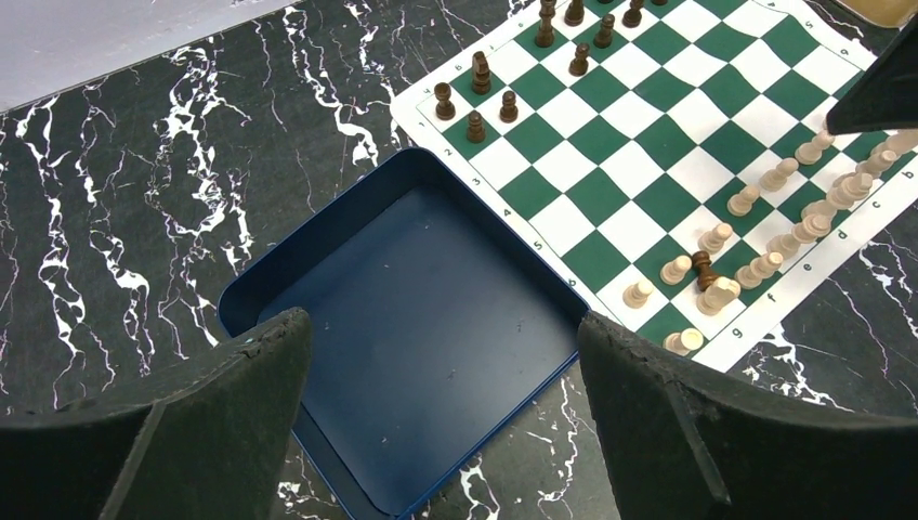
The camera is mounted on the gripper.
**How far would the fingers have to move in a straight line to touch the blue tray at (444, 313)?**
19.5 centimeters

**How far does the hand have to reach forward to get level with the dark brown pawn at (476, 125)?**
24.3 centimeters

**what sideways move puts the gripper in line with the dark brown pawn at (476, 125)?**
right: 2.3 centimeters

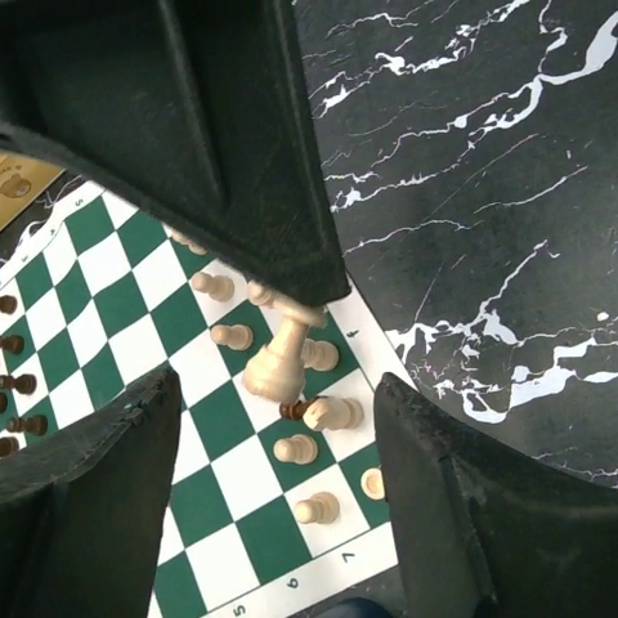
**How far would the fingers have to move in a straight line to touch the dark brown pawn at (12, 383)?**
32.8 centimeters

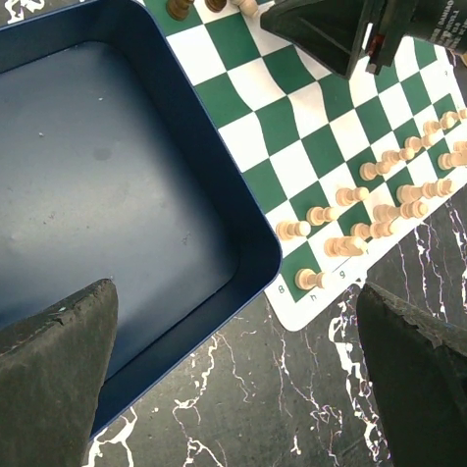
**How far would the fingers have to move in a straight line to touch the blue tray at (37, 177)?**
16.2 centimeters

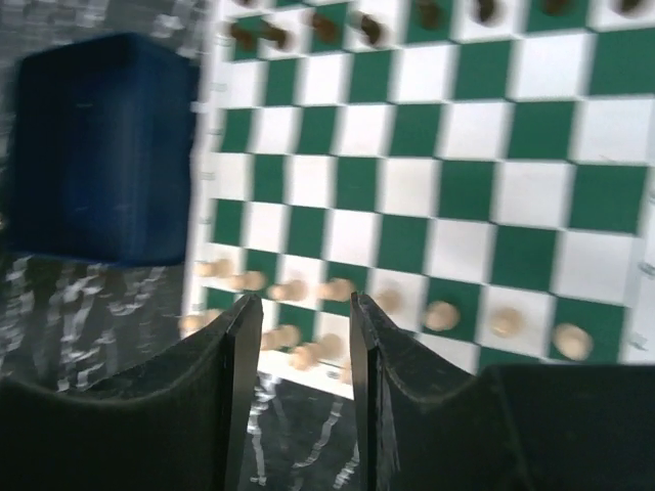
**How far would the fingers have to move in a straight line to touch the dark brown pawn at (275, 35)?**
25.4 centimeters

